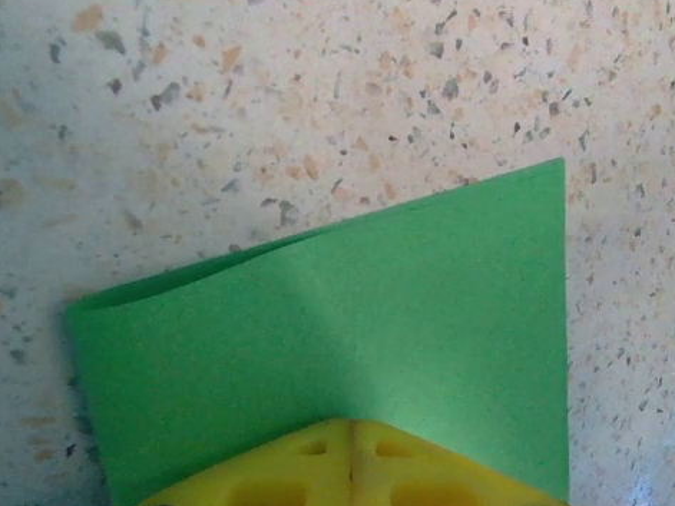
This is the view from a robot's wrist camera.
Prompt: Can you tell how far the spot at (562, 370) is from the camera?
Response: About 0.128 meters from the camera.

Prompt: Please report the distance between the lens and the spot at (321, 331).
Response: Its depth is about 0.087 meters.

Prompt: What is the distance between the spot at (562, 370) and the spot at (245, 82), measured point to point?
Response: 0.098 meters or so.

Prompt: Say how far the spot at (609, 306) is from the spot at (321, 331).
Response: About 0.086 meters, straight-line.

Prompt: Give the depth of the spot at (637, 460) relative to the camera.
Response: Somewhere near 0.164 meters.

